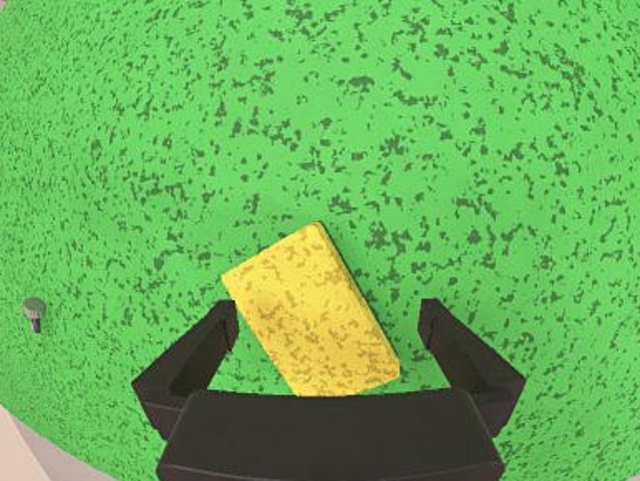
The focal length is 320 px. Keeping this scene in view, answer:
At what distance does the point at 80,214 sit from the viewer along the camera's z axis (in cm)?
22.4

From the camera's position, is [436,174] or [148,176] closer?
[436,174]

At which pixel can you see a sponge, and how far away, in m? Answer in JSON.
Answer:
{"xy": [314, 315], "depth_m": 0.164}

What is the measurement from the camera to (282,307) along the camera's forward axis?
0.548 feet

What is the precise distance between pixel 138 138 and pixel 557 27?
30.0 cm

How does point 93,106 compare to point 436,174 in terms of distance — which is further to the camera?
point 93,106

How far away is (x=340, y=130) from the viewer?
0.555 feet

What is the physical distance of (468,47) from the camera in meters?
0.145

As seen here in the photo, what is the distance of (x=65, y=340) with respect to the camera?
0.262m

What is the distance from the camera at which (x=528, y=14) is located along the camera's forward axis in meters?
0.130

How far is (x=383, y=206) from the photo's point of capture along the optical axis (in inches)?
6.73

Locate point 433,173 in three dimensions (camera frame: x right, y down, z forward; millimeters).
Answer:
(62, -37, 162)

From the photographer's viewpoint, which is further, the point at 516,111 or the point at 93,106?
the point at 93,106

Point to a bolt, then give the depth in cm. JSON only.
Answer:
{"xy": [33, 310], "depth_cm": 23.9}

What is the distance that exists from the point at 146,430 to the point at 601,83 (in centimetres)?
48.7

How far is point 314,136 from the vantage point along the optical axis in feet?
0.567

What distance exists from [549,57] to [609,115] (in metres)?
0.055

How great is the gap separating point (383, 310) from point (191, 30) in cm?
23.1

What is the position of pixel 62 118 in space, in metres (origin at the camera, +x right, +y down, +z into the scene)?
(-0.249, -0.115, 0.216)
